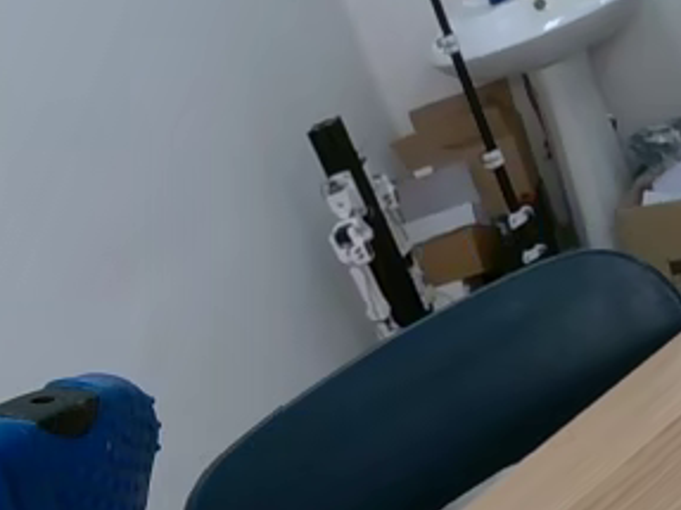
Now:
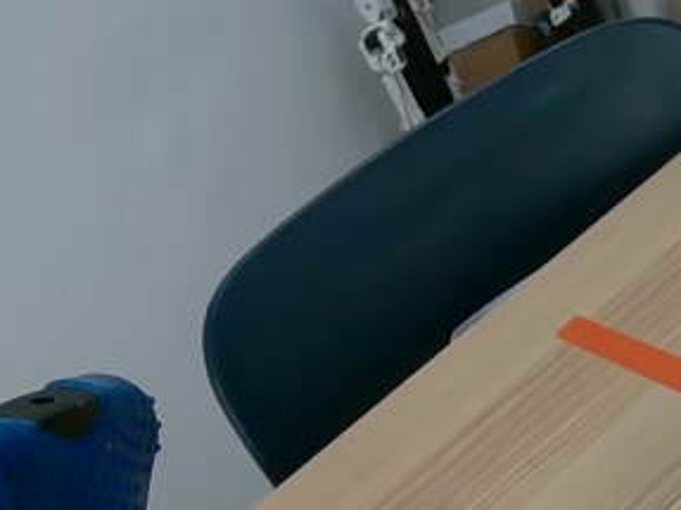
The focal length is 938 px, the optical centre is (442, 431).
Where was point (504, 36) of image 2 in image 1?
[464, 233]
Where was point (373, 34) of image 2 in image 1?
[343, 229]
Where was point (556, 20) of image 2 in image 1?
[513, 223]
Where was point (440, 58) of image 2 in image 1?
[404, 251]
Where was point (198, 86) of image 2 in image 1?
[176, 272]
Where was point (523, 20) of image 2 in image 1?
[482, 219]
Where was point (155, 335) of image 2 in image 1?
out of view
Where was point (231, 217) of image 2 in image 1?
[199, 395]
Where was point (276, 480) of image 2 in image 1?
out of view
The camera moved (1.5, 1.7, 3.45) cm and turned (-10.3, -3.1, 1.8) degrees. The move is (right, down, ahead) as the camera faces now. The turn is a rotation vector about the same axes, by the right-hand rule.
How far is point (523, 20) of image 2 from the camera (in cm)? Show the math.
In image 1: (482, 219)
Lens distortion: small
Without the rotation = (482, 219) rotated by (10.3, 3.1, -1.8) degrees = (527, 29)
Shift in y = 29 − 20 = 9 px, too small to triangulate
Depth ≈ 229.4 cm
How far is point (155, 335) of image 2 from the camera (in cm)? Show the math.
In image 1: out of view, so can't triangulate
Depth ≈ 127.6 cm
